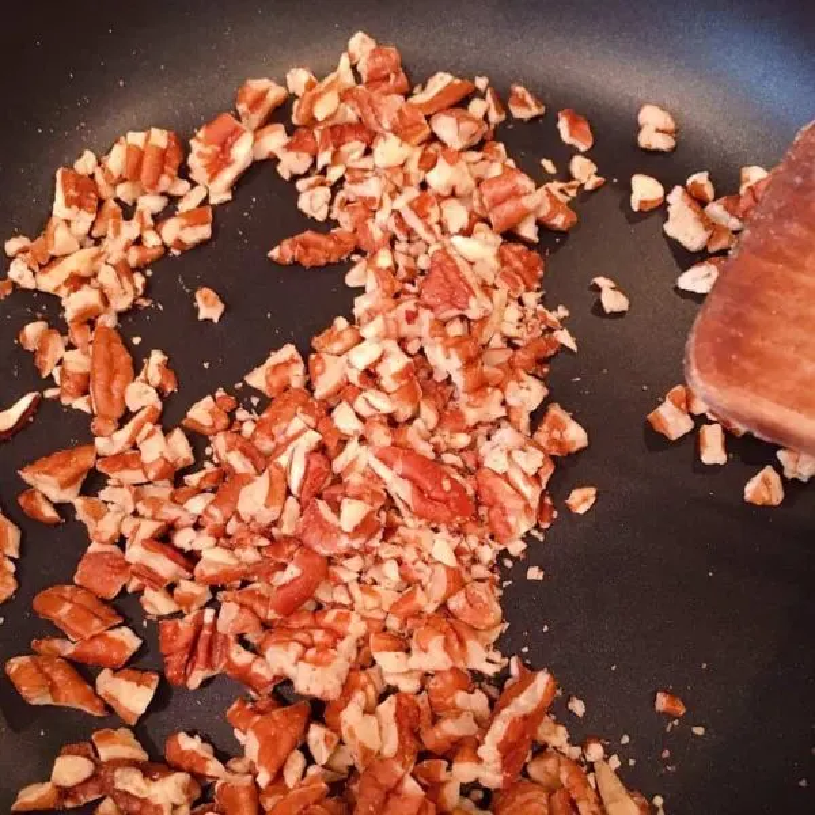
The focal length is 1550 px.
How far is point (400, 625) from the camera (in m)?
0.292
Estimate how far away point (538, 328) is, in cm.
31.7
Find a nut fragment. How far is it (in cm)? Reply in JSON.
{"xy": [60, 473], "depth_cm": 30.2}
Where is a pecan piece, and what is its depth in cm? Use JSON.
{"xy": [109, 379], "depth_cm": 31.0}
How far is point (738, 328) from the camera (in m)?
0.255
